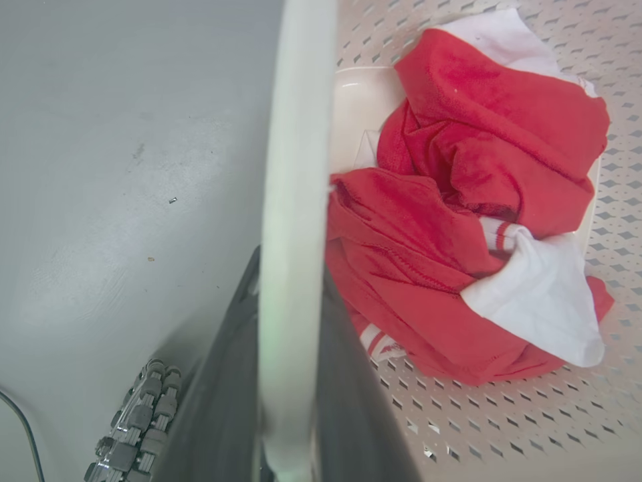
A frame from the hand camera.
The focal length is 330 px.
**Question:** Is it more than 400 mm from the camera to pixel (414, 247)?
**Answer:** no

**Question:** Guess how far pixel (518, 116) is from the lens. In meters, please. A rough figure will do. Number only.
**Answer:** 0.20

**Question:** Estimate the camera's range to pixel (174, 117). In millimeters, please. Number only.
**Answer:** 285

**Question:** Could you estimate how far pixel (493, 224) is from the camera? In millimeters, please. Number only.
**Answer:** 196

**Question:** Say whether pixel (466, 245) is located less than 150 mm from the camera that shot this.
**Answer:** no

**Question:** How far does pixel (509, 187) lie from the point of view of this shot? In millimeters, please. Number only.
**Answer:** 189

